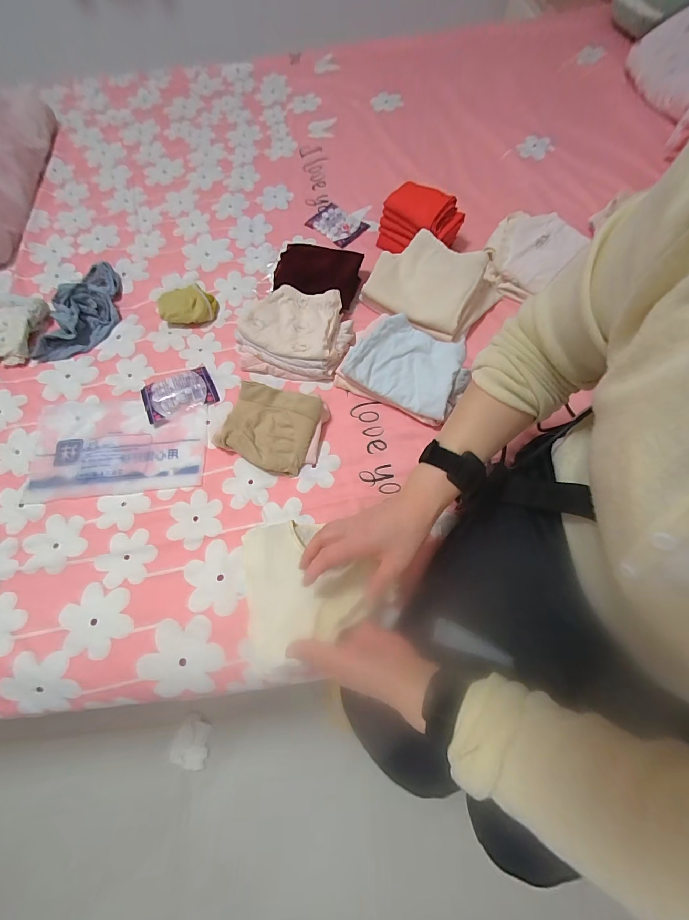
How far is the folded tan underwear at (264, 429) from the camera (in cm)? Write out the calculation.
Opposite edges: (217, 431), (316, 461)
Physical size ~ 15.7 cm
Apparent size = sqrt((316 - 217)**2 + (461 - 431)**2) = 103 px
Focal length ~ 350 px
Distance from the camera = focal length * physical size / apparent size = 350 * 15.7 / 103 = 53.3 cm
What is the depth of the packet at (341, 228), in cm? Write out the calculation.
Opposite edges: (319, 208), (361, 235)
Physical size ~ 10.1 cm
Apparent size = sqrt((361 - 319)**2 + (235 - 208)**2) = 50 px
Distance from the camera = focal length * physical size / apparent size = 350 * 10.1 / 50 = 70.7 cm
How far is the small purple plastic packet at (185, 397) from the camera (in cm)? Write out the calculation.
Opposite edges: (144, 408), (213, 382)
Physical size ~ 12.0 cm
Apparent size = sqrt((213 - 144)**2 + (408 - 382)**2) = 74 px
Distance from the camera = focal length * physical size / apparent size = 350 * 12.0 / 74 = 56.8 cm
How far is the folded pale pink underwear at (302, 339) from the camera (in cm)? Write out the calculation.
Opposite edges: (235, 334), (354, 334)
Physical size ~ 20.0 cm
Apparent size = 354 - 235 = 119 px
Distance from the camera = focal length * physical size / apparent size = 350 * 20.0 / 119 = 58.8 cm
